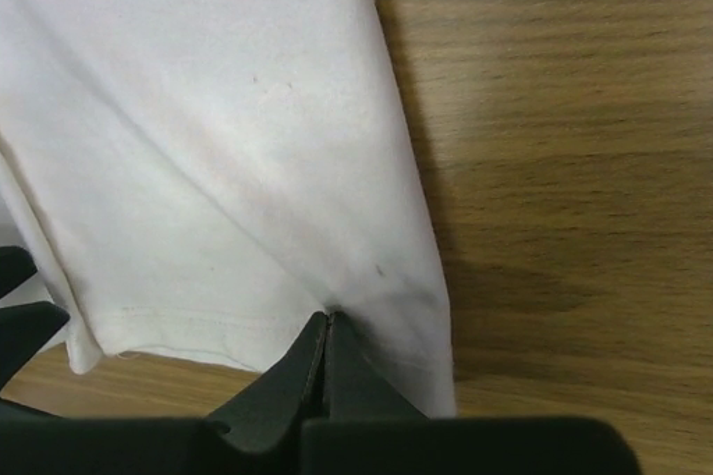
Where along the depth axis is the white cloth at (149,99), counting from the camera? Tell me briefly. The white cloth at (149,99) sits about 13.4 centimetres away.
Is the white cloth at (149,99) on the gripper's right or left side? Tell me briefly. I'm going with left.
